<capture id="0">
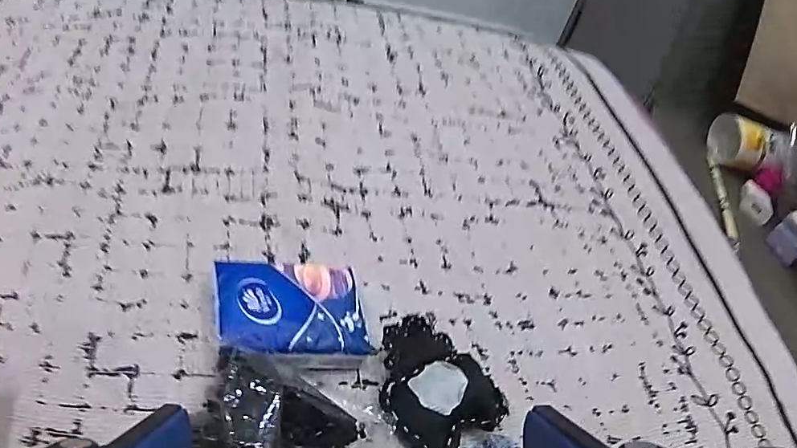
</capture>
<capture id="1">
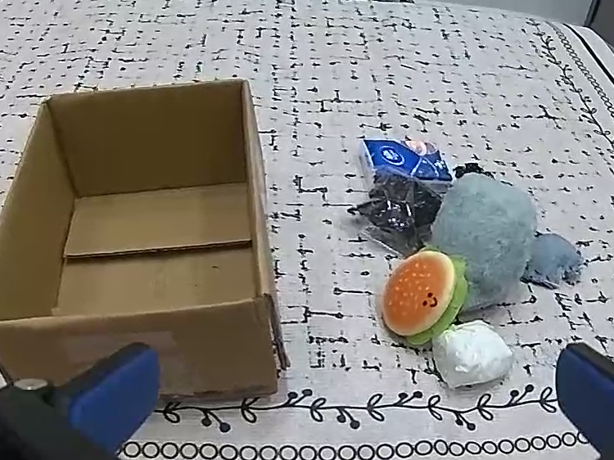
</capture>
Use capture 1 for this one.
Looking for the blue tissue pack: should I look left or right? right
